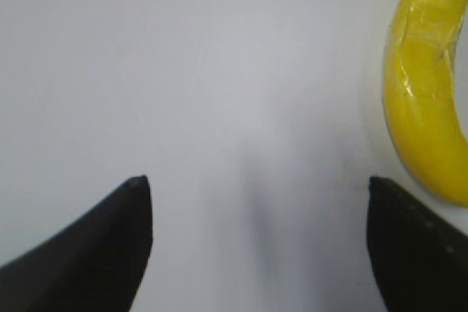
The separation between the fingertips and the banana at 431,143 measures 112mm.
